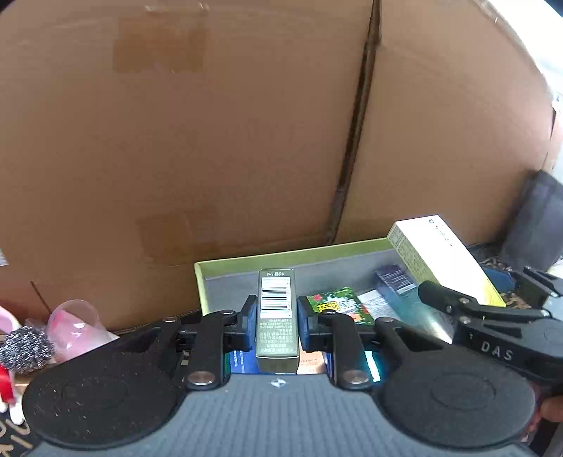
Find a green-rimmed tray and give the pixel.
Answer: (282, 258)
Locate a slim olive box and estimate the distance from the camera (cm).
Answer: (276, 316), 12.3 cm
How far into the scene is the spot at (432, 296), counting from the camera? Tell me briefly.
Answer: The z-distance from the camera to the spot at (432, 296) is 15.9 cm.
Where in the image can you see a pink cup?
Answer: (76, 325)
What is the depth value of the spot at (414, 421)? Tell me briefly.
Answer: The spot at (414, 421) has a depth from the camera of 3.8 cm.
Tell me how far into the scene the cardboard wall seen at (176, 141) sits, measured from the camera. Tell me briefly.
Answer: The cardboard wall seen at (176, 141) sits 17.6 cm from the camera.
